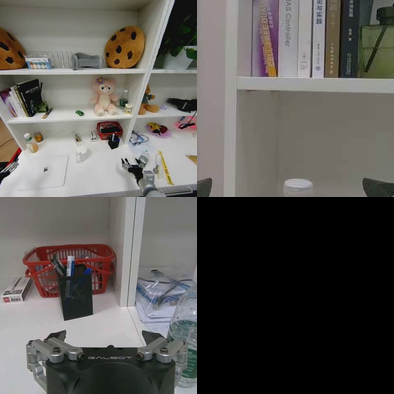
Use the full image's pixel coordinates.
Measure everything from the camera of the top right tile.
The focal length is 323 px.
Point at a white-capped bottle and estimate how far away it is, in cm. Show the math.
Pixel: (298, 196)
Endpoints: (282, 195), (313, 195)
Size in pixels = 313 - 282 = 31 px
True size ≈ 4.0 cm
Distance = focal length · true size / size in pixels = 323 · 4.0 / 31 = 41.7 cm
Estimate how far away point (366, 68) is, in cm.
51.4
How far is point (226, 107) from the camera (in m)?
0.456
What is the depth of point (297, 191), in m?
0.424
